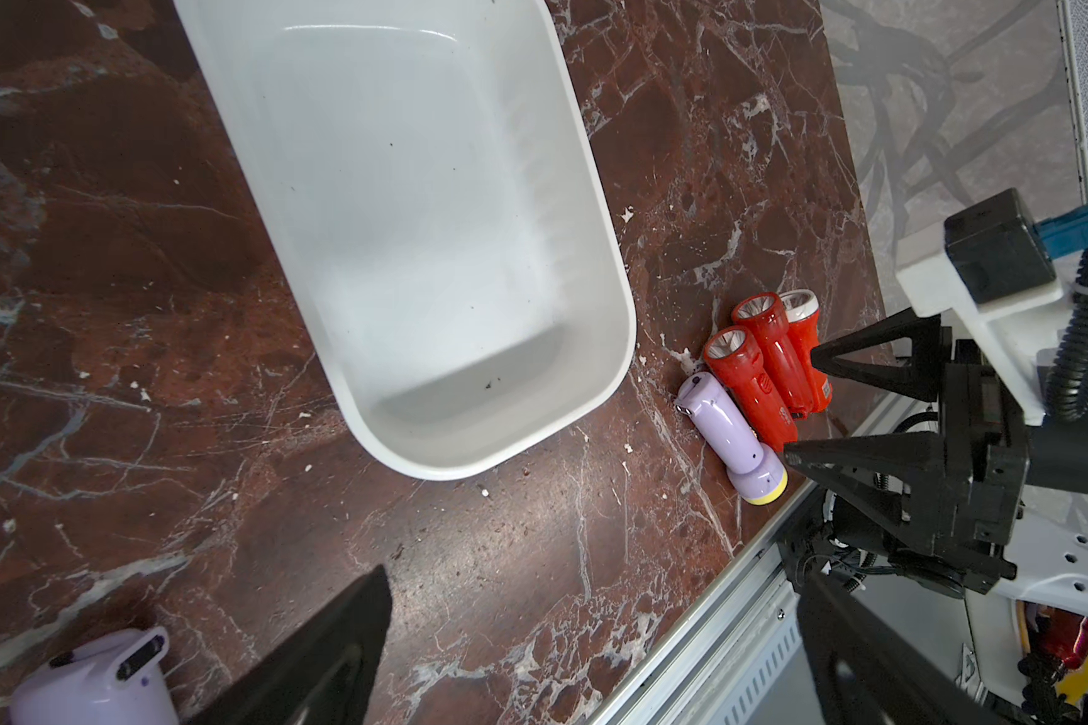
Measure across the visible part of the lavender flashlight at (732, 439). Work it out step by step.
Actual size ≈ 12.6 cm
Edge pixels: (688, 378), (775, 498)
Size in pixels = √((775 - 688)² + (498 - 378)²) = 148 px
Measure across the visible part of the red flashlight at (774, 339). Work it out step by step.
Actual size ≈ 11.9 cm
Edge pixels: (749, 298), (814, 402)
Size in pixels = √((814 - 749)² + (402 - 298)²) = 123 px
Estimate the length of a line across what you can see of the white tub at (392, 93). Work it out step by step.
Actual size ≈ 16.9 cm
Edge pixels: (274, 246), (580, 121)
Size in pixels = √((580 - 274)² + (246 - 121)²) = 331 px
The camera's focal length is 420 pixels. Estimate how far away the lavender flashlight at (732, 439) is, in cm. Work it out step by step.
Distance = focal length · actual size / size in pixels = 420 · 12.6 / 148 = 35.8 cm
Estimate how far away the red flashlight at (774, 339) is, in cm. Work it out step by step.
Distance = focal length · actual size / size in pixels = 420 · 11.9 / 123 = 40.6 cm
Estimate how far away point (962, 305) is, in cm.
17.9
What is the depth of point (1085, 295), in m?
0.16
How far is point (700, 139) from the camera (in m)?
0.40
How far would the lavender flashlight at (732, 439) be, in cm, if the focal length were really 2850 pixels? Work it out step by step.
Distance = focal length · actual size / size in pixels = 2850 · 12.6 / 148 = 242.6 cm
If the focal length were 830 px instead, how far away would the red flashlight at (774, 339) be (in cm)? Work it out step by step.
Distance = focal length · actual size / size in pixels = 830 · 11.9 / 123 = 80.3 cm
